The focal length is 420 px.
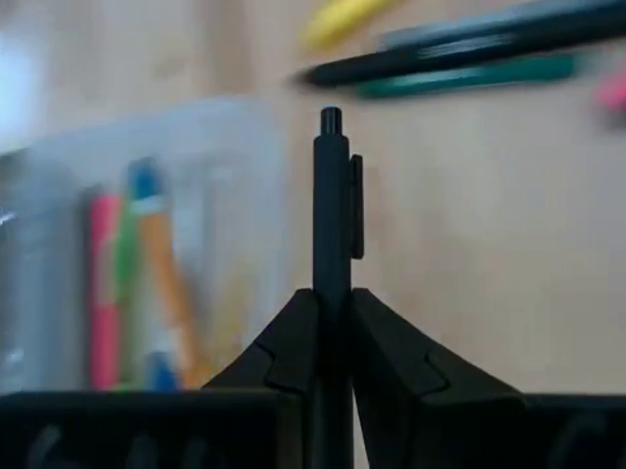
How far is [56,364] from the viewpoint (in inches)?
7.88

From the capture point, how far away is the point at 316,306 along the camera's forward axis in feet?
0.303

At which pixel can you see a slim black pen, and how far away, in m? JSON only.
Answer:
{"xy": [333, 196], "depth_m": 0.104}

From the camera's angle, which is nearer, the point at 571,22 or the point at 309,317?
the point at 309,317

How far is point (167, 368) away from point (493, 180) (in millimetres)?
158

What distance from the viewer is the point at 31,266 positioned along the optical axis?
195mm

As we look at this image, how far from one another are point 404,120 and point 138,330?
0.158 meters

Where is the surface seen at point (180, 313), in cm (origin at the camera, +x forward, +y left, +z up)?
(18.5, 5.9, -3.5)

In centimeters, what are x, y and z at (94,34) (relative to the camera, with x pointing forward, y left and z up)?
(25.1, 13.3, 12.2)

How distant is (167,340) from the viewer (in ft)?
0.641

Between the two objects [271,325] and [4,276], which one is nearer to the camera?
[271,325]

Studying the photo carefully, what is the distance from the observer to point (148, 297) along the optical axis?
206 mm

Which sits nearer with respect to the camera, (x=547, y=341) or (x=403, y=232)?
(x=547, y=341)

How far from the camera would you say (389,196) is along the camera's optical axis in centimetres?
17.1

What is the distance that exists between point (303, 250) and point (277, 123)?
61 millimetres

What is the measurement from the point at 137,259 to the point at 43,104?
143 millimetres

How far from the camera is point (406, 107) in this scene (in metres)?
0.172

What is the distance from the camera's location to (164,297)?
0.642ft
